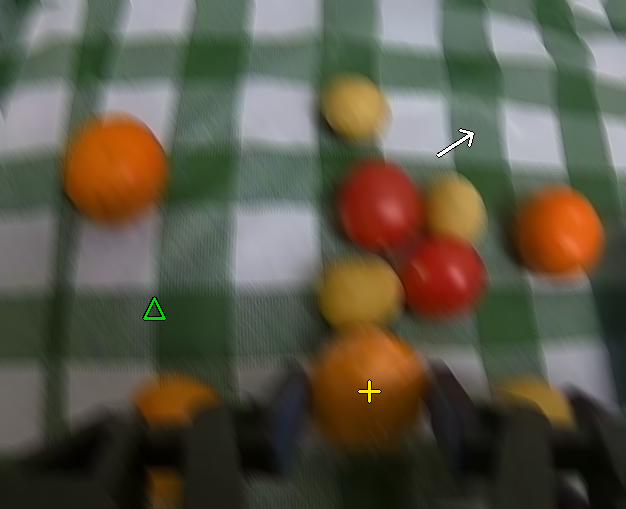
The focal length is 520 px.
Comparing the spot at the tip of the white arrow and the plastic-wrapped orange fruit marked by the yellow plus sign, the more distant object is the spot at the tip of the white arrow.
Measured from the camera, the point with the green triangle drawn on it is 18 cm away.
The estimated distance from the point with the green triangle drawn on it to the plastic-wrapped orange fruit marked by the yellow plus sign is 9 cm.
